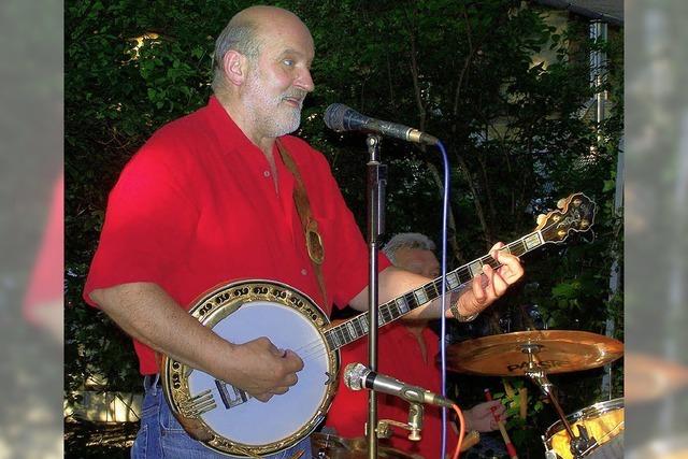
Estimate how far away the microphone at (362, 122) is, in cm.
258.6
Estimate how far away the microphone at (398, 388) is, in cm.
230.9
